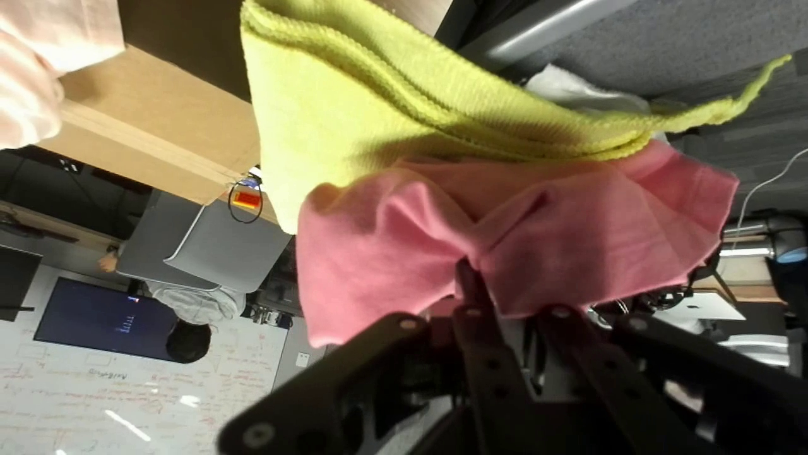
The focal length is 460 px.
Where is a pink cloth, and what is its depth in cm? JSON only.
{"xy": [579, 232], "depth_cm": 14.6}
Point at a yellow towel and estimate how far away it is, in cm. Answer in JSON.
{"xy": [368, 97], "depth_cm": 17.1}
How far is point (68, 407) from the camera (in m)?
2.838
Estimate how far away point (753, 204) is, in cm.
213.0
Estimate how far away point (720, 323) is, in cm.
233.9
